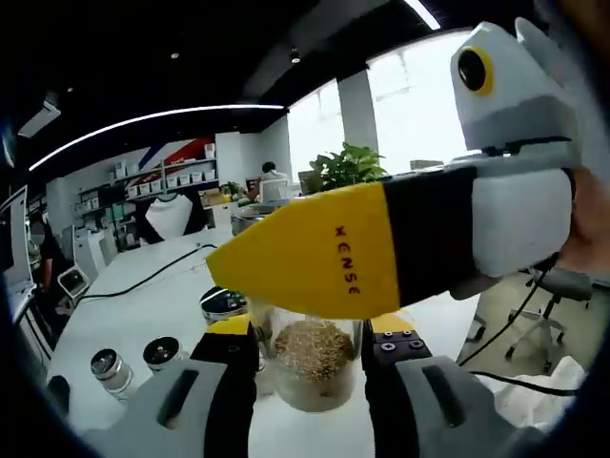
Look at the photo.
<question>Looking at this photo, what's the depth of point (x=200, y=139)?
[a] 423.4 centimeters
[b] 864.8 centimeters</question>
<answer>a</answer>
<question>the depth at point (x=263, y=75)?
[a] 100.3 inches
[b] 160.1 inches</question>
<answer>a</answer>
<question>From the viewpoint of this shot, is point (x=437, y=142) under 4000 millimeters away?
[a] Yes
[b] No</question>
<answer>a</answer>
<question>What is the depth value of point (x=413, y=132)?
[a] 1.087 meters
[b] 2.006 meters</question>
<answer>b</answer>
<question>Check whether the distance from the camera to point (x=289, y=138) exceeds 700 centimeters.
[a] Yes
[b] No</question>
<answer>b</answer>
